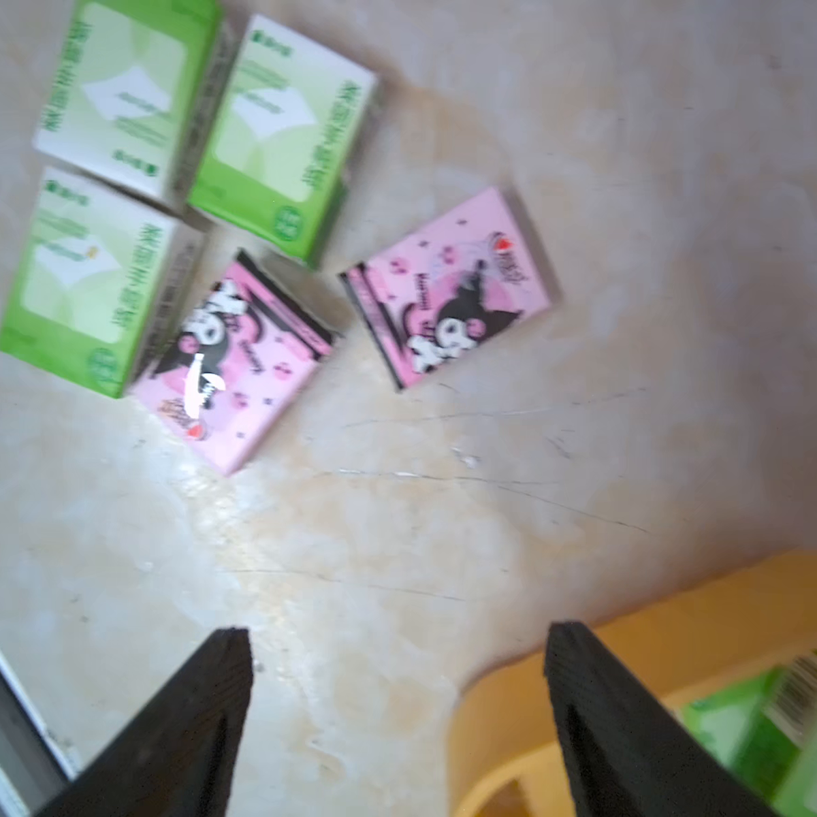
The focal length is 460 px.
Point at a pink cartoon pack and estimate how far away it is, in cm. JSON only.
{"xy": [437, 293], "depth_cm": 19.2}
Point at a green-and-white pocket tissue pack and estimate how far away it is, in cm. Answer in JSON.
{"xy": [146, 52], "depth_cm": 17.4}
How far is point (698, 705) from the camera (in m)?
0.206
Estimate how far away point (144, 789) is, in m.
0.063
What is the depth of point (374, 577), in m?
0.228
